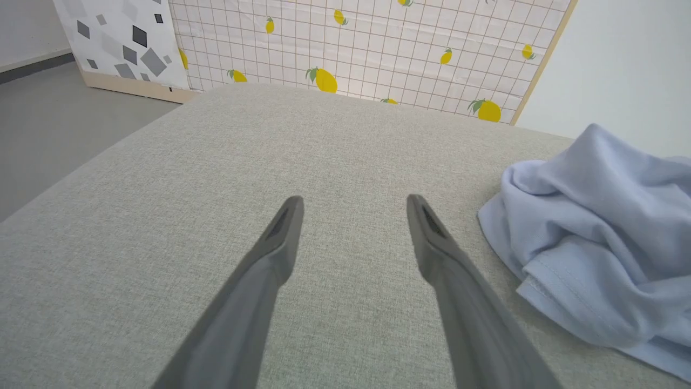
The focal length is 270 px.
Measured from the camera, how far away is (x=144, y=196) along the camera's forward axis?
0.748 feet

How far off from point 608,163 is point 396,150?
0.611 ft

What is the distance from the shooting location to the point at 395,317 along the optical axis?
17.0 cm

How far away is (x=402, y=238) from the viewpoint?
214 millimetres

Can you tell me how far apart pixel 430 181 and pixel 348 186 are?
87 millimetres

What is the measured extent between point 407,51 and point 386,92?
148mm

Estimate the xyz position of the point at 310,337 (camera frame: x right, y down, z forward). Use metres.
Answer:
(-0.020, 0.093, 0.159)

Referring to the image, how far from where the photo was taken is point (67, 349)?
0.14m

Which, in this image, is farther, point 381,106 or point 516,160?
point 381,106

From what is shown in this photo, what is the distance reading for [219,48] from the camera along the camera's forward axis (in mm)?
944

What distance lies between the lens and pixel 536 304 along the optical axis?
0.534 ft

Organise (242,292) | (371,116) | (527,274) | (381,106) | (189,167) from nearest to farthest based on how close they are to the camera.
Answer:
(242,292) → (527,274) → (189,167) → (371,116) → (381,106)

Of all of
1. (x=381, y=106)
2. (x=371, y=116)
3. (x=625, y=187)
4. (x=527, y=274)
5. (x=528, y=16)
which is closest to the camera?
(x=625, y=187)

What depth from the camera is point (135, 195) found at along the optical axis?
0.23 meters

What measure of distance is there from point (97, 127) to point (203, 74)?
1.432 feet

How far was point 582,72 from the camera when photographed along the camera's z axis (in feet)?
3.04

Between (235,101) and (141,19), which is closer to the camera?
(235,101)

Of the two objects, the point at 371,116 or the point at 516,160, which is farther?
the point at 371,116

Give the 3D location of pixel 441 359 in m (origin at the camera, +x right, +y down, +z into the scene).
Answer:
(0.059, 0.106, 0.156)

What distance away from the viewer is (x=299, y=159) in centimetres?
28.1

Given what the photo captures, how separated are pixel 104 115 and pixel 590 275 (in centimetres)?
143.4

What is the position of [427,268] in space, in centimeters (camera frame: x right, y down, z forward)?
(2.6, 2.6, 8.3)

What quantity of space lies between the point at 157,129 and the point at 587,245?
436 mm
